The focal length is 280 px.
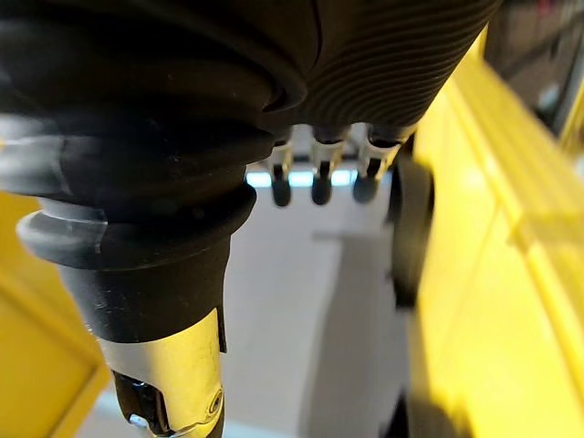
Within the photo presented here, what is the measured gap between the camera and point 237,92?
6.1cm

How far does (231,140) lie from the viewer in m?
0.065

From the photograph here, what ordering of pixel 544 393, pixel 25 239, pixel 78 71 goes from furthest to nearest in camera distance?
pixel 544 393 → pixel 25 239 → pixel 78 71

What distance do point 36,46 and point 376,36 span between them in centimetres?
6.6

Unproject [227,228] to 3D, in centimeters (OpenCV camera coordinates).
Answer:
(-1.6, 0.0, 7.7)

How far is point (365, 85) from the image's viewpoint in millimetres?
82

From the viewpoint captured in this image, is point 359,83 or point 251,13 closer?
point 251,13

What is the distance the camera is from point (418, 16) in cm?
6.2

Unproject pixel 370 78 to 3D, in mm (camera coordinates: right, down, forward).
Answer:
(24, -43, 78)

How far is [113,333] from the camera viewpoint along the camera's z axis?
84mm

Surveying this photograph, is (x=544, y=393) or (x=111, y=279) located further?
(x=544, y=393)

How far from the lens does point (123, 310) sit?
0.261 ft

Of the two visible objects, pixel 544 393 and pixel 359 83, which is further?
pixel 544 393

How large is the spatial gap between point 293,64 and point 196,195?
3.7 cm

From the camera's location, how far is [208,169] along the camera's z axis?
2.44 inches

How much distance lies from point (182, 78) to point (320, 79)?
0.043 metres

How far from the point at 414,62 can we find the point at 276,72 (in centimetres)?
4.1

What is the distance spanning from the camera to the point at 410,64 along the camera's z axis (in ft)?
0.247

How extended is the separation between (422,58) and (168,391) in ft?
0.434

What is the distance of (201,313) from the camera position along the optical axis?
95mm

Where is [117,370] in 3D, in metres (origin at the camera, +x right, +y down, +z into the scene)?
(-0.057, 0.047, 0.092)

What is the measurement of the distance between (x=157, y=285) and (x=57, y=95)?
0.165 feet

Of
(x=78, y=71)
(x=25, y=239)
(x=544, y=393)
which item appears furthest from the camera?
(x=544, y=393)
